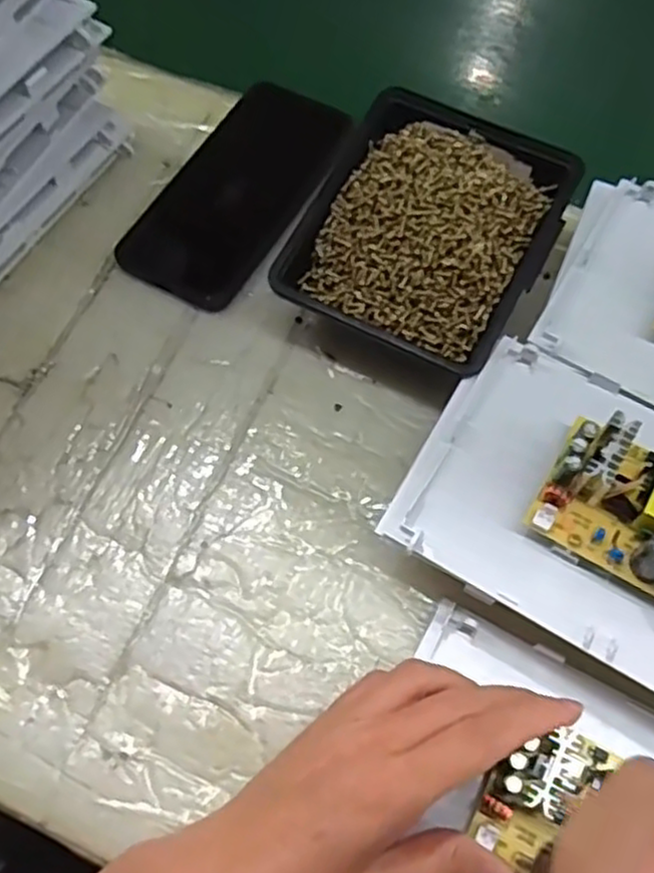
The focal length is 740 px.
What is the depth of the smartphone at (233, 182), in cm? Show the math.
Edges: (313, 99), (161, 288)
True size parallel to the image plane ≈ 14.7 cm
Size in pixels = √((313 - 161)² + (288 - 99)²) = 243 px
Distance = focal length × true size / size in pixels = 740 × 14.7 / 243 = 44.8 cm
